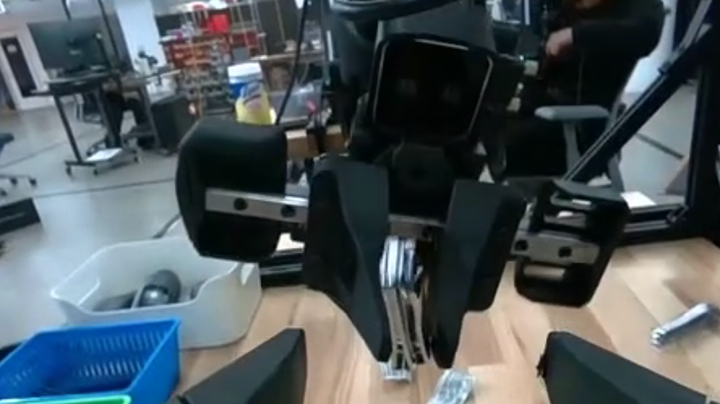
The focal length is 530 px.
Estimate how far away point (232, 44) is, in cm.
425.2
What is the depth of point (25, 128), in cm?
450.3
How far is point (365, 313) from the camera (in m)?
0.178
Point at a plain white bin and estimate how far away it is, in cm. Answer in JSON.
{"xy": [218, 315], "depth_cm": 54.0}
